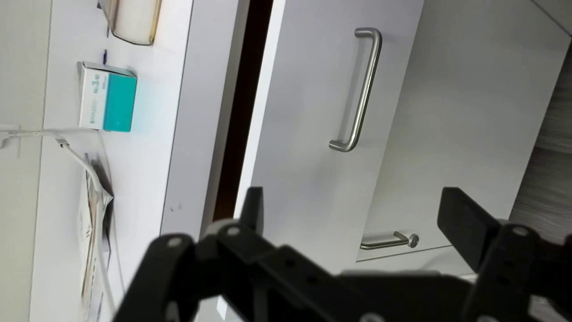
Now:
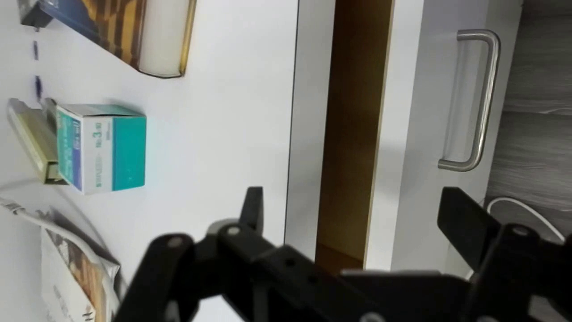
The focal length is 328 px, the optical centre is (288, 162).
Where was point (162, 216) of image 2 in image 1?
[133, 156]
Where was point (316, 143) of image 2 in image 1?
[212, 102]
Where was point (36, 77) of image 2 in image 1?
[105, 50]
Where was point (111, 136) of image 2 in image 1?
[106, 87]
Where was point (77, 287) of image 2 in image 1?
[88, 211]
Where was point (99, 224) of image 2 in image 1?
[111, 165]
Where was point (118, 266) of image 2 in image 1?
[111, 197]
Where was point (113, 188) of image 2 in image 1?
[104, 127]
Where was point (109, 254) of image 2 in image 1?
[111, 189]
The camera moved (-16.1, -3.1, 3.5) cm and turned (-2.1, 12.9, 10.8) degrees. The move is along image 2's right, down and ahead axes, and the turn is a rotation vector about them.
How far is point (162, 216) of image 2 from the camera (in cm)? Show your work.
Match in image 1: (133, 156)
Lens distortion: small
Without the rotation = (133, 156) rotated by (2.1, -12.9, -10.8) degrees = (31, 183)
Disparity in x = 31 - 162 = -131 px
Pixels from centre = 31 - 288 = -257 px
Depth = (focal length * move right - pixels from centre * move ahead) / disparity = (328 * (-16.1) - (-257) * 3.5) / (-131) = (-5280.8 - (-899.5)) / (-131) = -4381.3 / (-131) = 33.4 cm
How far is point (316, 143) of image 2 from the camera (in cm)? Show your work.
Match in image 1: (212, 102)
Lens distortion: small
Without the rotation = (212, 102) rotated by (2.1, -12.9, -10.8) degrees = (115, 108)
Disparity in x = 115 - 316 = -201 px
Pixels from centre = 115 - 288 = -173 px
Depth = (focal length * move right - pixels from centre * move ahead) / disparity = (328 * (-16.1) - (-173) * 3.5) / (-201) = (-5280.8 - (-605.5)) / (-201) = -4675.3 / (-201) = 23.3 cm
